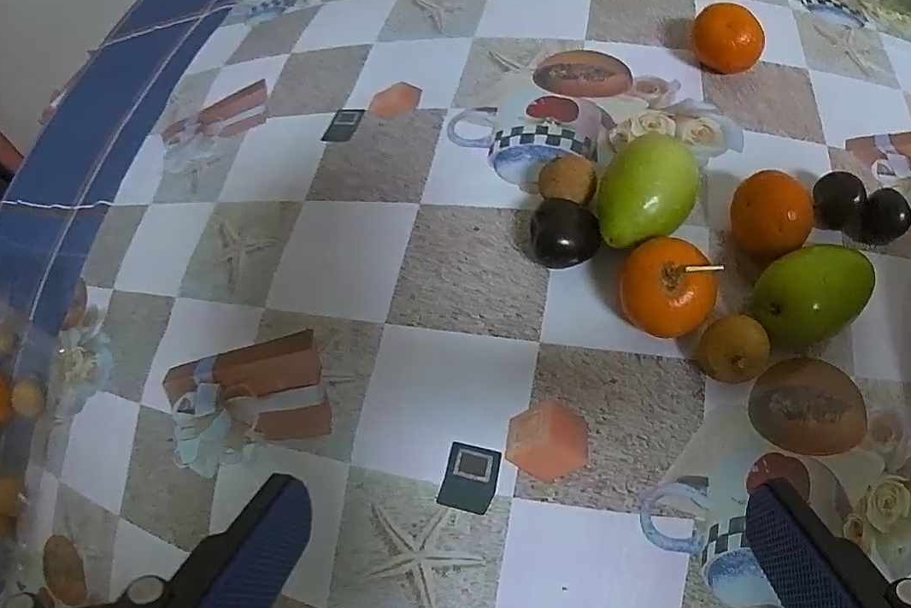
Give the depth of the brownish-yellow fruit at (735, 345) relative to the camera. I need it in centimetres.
I'd say 17.7 centimetres.
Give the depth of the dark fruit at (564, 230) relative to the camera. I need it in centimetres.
I'd say 20.3 centimetres.
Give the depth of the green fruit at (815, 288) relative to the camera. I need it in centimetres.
I'd say 17.1 centimetres.
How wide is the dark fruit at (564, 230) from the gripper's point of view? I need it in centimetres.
That'd be about 2.8 centimetres.
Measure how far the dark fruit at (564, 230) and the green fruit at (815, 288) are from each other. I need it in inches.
Roughly 3.9 inches.
